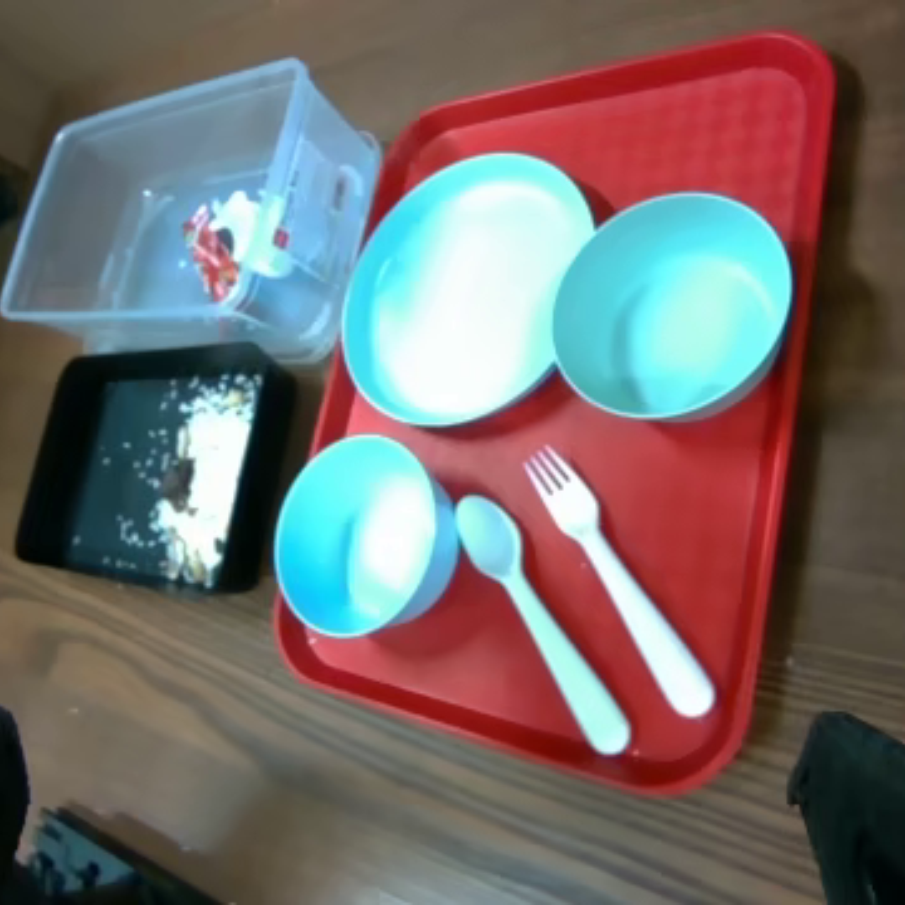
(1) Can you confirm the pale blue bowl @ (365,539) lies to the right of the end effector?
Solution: no
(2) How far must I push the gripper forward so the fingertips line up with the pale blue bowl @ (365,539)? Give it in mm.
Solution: 381
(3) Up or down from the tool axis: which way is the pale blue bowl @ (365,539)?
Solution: down
